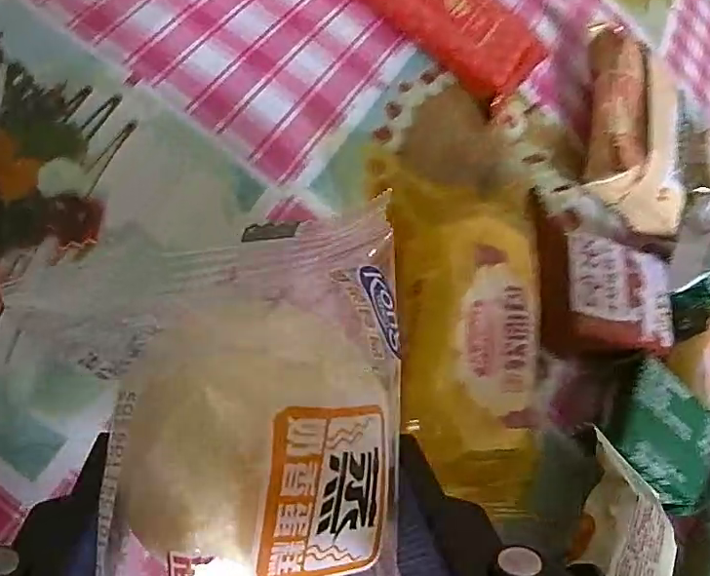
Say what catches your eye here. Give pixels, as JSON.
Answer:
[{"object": "clear-wrapped round cream bun", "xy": [254, 456]}]

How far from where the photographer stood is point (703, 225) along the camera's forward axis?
24.9 centimetres

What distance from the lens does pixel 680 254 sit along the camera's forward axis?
0.241 meters

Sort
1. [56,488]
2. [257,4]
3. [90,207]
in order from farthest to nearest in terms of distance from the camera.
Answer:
[257,4]
[90,207]
[56,488]

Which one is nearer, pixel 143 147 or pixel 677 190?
pixel 143 147

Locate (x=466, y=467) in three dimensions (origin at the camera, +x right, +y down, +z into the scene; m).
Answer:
(0.031, 0.047, 0.155)

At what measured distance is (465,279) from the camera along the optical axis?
159 mm

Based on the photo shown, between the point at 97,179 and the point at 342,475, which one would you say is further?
the point at 97,179

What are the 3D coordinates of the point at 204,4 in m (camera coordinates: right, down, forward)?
(-0.050, -0.102, 0.192)

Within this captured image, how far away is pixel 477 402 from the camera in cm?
15.6

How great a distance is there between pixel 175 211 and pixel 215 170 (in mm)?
19

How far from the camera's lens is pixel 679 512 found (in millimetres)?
211

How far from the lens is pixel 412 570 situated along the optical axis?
0.094 meters

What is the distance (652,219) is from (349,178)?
0.143 meters

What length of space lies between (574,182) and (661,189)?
40 mm

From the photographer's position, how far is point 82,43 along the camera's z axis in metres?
0.169

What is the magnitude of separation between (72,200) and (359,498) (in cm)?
12.0

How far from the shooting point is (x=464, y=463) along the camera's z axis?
0.154m
